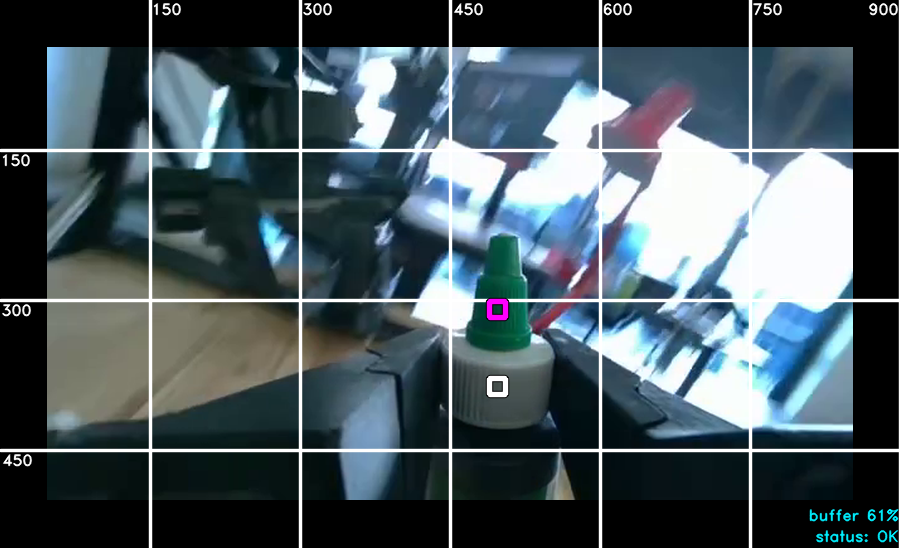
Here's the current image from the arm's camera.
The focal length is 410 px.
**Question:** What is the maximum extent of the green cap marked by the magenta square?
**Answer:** about 26 mm

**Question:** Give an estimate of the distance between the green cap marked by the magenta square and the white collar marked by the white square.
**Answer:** about 17 mm

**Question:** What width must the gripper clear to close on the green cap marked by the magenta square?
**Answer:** about 12 mm

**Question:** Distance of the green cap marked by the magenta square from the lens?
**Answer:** about 91 mm

